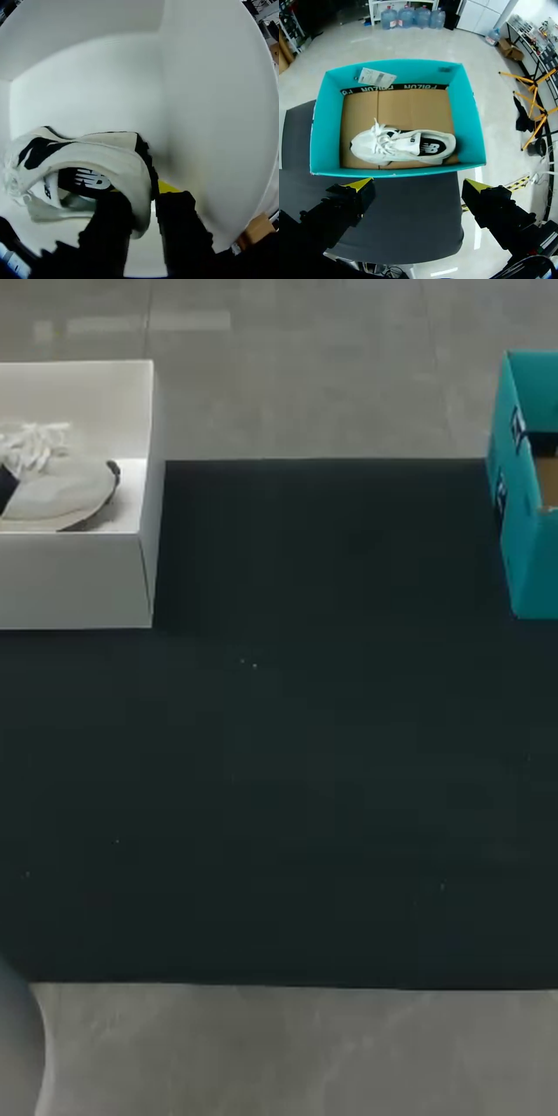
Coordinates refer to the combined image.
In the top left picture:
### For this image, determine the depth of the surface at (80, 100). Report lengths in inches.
I'd say 6.1 in.

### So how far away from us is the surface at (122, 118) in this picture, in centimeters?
Maybe 15.8 cm.

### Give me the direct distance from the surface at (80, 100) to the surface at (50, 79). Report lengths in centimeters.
Roughly 8.2 cm.

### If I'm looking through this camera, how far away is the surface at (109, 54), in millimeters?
Roughly 141 mm from the viewpoint.

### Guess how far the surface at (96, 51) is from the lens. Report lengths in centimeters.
It's roughly 14.0 cm from the lens.

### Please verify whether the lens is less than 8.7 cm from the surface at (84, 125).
No

